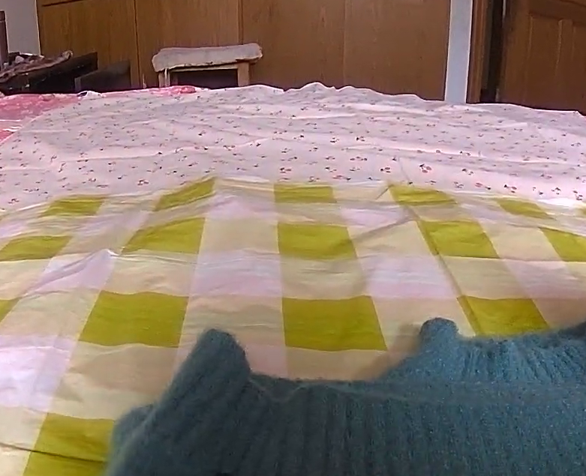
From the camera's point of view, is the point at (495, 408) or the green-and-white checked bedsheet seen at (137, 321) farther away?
the green-and-white checked bedsheet seen at (137, 321)
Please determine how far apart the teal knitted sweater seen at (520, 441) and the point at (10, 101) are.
approx. 52.9 inches
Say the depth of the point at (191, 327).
approx. 12.1 inches
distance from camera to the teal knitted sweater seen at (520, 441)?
approx. 7.2 inches
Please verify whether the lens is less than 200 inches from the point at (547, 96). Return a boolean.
true
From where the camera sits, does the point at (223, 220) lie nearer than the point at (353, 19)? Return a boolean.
true
